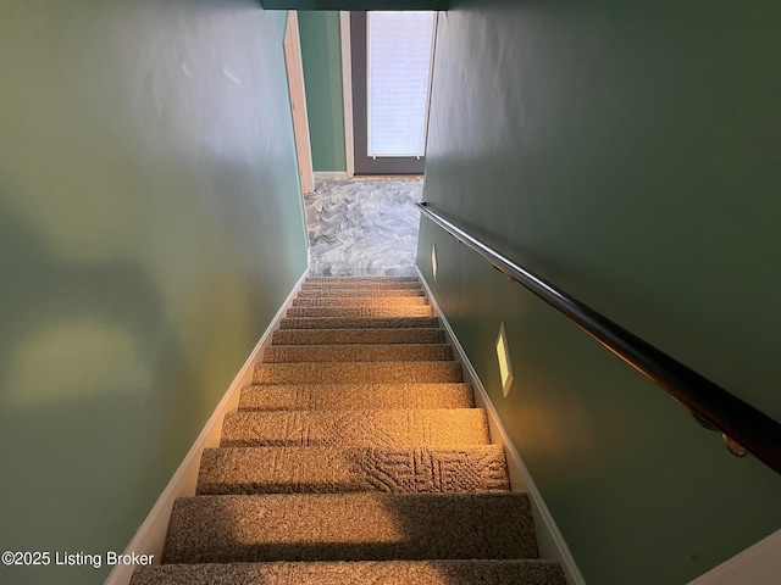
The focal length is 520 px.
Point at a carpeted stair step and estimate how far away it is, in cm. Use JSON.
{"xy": [349, 529], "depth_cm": 126.0}
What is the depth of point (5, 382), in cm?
102.8
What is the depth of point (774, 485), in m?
0.911
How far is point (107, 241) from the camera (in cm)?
118.6
